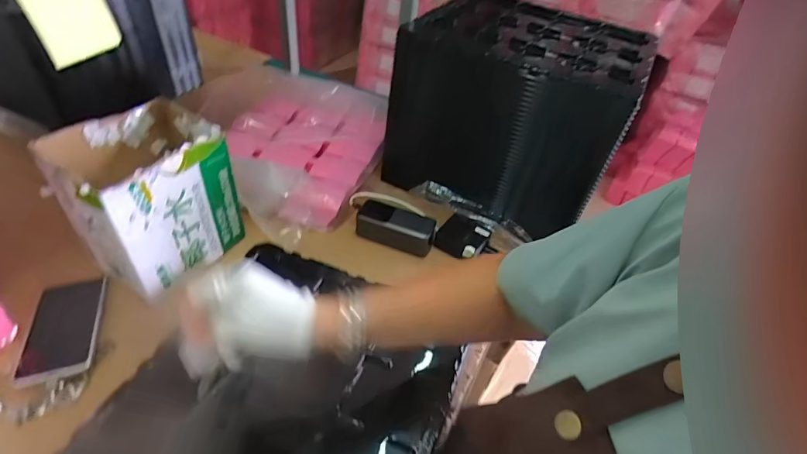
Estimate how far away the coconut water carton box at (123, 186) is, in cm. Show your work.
Edge pixels: (73, 125), (156, 297)
Physical size ~ 27.2 cm
Size in the image = sqrt((156 - 73)**2 + (297 - 125)**2) = 191 px
Focal length ~ 440 px
Depth = focal length * physical size / size in the image = 440 * 27.2 / 191 = 62.7 cm
